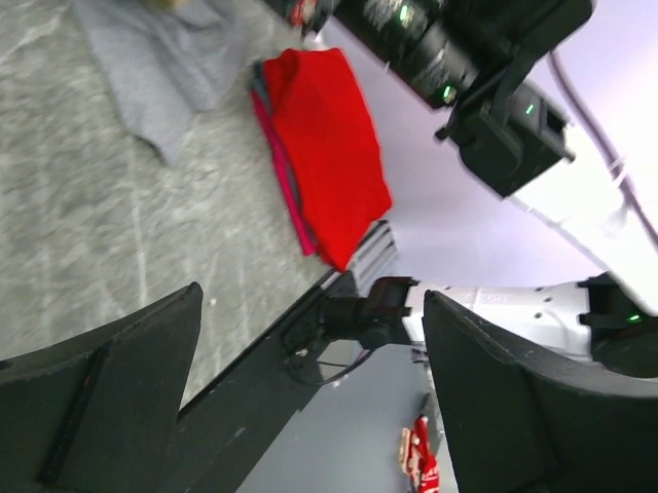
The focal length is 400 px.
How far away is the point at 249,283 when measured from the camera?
1.602 feet

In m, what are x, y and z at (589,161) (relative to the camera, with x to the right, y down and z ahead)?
(0.195, -0.065, 0.296)

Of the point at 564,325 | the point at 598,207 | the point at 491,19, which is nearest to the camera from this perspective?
the point at 491,19

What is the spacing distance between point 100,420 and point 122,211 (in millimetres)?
319

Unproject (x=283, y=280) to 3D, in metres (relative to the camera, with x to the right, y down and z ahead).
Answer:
(-0.059, 0.043, 0.540)

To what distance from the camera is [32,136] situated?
12.10 inches

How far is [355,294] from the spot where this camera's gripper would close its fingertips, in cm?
53.7

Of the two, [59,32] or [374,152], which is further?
[374,152]

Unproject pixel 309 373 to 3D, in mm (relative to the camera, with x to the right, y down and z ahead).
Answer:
(-24, 174, 562)

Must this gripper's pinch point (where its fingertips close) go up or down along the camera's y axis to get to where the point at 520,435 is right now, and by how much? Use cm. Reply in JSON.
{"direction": "down", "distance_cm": 1.7}

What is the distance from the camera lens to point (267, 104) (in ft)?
1.661

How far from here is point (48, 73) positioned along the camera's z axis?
12.61 inches

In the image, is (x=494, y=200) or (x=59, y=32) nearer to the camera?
(x=59, y=32)

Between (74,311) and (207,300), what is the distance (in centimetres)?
13.5

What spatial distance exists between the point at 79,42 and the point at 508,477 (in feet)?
1.396

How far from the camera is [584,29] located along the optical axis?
1.788 ft

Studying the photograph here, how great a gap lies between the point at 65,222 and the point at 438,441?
900mm

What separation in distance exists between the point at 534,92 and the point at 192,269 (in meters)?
0.351

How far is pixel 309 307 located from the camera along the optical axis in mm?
574

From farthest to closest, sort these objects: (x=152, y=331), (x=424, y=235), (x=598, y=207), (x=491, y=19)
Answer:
(x=424, y=235), (x=598, y=207), (x=491, y=19), (x=152, y=331)

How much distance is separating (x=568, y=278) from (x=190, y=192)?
0.645 m

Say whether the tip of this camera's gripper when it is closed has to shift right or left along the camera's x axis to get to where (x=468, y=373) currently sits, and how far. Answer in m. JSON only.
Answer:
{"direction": "right", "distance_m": 0.042}

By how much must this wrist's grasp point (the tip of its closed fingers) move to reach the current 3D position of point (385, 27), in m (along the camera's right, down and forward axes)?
(0.044, -0.164, 0.114)

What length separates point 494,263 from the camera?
0.756 metres

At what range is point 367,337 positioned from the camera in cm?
52.9

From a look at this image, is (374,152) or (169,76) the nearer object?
(169,76)

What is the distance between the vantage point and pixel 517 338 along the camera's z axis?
9.7 cm
